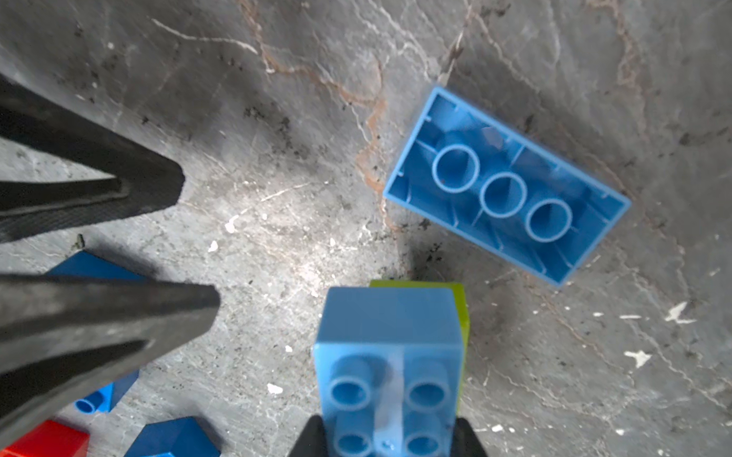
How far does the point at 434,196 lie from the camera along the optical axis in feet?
0.36

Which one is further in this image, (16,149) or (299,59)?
(16,149)

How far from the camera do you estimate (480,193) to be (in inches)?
3.96

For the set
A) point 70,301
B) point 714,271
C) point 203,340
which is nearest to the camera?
point 70,301

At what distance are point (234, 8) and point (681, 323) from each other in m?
0.20

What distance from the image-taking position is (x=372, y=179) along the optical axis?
0.13 m

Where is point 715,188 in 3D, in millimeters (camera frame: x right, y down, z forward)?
(119, -13, 111)

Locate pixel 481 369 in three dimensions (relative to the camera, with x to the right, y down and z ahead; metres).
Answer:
(0.053, 0.060, 0.158)

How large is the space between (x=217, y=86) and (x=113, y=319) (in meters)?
0.08

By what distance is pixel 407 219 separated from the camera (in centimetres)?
13.1

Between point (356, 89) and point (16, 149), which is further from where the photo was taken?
point (16, 149)

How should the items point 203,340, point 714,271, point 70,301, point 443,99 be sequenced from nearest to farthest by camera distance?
point 70,301 < point 443,99 < point 714,271 < point 203,340

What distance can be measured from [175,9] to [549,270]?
0.14m

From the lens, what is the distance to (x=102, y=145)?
0.10m

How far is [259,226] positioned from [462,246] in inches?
3.08

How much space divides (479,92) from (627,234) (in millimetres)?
74

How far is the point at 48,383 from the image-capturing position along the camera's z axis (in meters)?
0.08

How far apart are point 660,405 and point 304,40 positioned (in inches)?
8.26

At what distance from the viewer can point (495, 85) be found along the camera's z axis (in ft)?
0.35

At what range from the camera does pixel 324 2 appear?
0.10m

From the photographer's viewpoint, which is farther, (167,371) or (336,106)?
(167,371)

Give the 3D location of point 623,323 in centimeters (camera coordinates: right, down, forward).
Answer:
(10.7, 3.7, 13.8)

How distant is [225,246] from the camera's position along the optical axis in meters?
0.15
